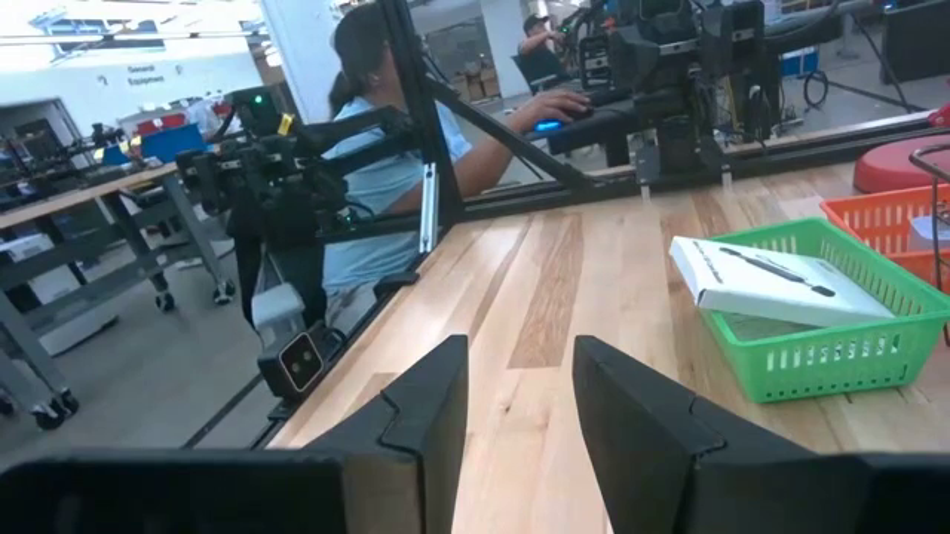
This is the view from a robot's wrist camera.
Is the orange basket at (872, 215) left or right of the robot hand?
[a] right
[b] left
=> [a]
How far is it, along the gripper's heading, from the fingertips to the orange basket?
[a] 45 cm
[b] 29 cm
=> [b]
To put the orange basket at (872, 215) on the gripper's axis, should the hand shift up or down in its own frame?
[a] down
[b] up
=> [a]
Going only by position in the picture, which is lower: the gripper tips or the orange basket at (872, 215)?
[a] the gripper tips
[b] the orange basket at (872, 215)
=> [a]
